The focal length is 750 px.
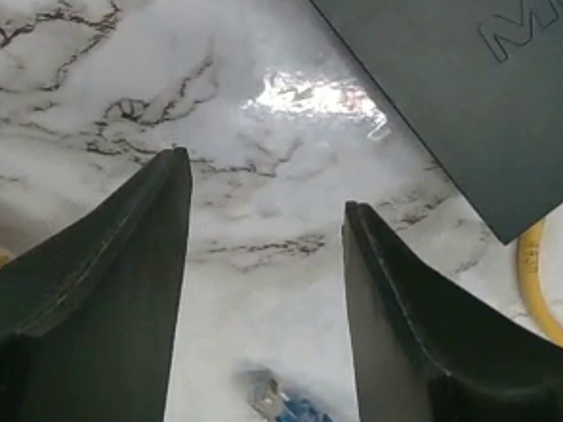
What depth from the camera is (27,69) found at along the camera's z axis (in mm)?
161

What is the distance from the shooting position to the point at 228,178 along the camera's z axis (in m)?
0.187

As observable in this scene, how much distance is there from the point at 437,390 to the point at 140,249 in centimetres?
6.2

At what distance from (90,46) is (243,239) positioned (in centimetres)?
6.4

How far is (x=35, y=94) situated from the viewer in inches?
6.48

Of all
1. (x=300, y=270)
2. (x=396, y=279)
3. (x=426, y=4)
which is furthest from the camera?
(x=300, y=270)

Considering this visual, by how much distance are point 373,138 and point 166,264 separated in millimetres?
80

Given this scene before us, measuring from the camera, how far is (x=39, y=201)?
0.581 ft

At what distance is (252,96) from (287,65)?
0.011 metres

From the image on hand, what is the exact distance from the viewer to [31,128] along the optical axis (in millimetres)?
168

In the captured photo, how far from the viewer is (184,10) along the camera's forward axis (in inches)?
6.45

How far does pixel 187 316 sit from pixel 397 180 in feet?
0.220

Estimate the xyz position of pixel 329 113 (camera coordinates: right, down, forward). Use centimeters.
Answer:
(1.2, -2.5, 18.6)

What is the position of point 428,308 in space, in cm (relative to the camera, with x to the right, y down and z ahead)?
(1.8, 1.2, 9.4)

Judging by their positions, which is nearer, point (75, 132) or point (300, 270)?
point (75, 132)

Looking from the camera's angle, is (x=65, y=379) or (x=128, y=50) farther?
(x=128, y=50)

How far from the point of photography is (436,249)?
21.6 cm

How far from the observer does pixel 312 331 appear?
0.718 feet

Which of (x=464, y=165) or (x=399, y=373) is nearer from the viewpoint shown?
(x=399, y=373)

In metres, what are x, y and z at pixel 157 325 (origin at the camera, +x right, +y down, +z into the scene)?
(-0.020, 0.018, 0.121)

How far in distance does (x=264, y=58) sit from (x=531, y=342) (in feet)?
0.358

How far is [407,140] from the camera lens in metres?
0.196

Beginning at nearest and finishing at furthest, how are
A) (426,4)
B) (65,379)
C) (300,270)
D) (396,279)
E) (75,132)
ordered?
(65,379), (396,279), (426,4), (75,132), (300,270)
